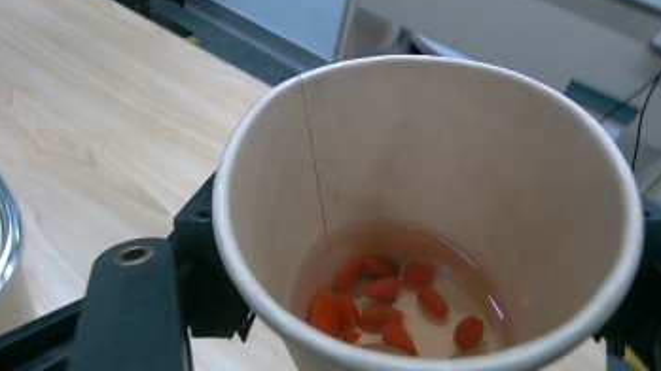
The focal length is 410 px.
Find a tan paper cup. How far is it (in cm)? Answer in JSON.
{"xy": [434, 144], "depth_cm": 11.6}
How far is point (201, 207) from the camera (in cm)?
7.5
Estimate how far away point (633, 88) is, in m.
1.208
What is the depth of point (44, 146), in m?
0.304
